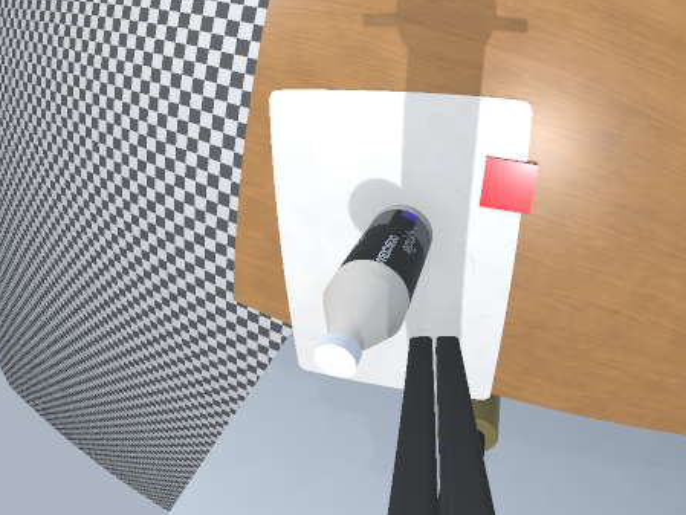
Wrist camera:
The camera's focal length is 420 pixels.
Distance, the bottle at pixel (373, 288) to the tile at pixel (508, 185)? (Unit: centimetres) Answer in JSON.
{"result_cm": 18.2}
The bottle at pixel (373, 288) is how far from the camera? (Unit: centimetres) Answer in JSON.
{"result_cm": 30.9}
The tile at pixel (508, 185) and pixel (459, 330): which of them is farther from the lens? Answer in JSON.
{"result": "pixel (459, 330)"}
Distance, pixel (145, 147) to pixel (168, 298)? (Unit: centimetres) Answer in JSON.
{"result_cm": 70.2}
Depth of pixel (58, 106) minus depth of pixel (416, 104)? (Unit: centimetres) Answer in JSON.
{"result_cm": 121.7}
